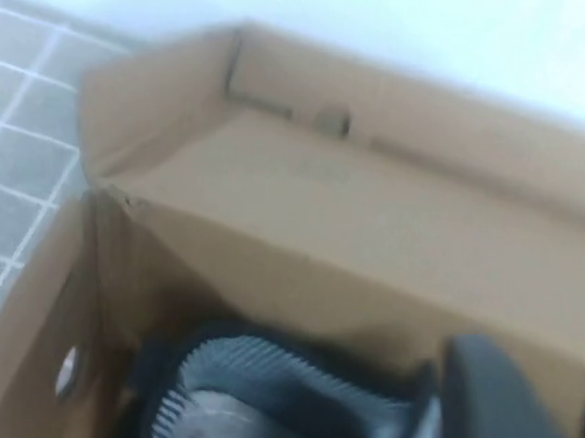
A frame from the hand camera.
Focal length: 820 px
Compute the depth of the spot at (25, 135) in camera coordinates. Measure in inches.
That's 18.3 in.
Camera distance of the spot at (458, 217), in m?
Roughly 0.371 m from the viewpoint.
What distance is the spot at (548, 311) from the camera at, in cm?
I'd estimate 30.7 cm.
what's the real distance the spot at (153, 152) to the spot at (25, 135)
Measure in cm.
17.0 cm
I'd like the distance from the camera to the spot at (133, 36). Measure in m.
That's 0.508 m.
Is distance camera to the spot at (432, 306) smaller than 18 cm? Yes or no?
No
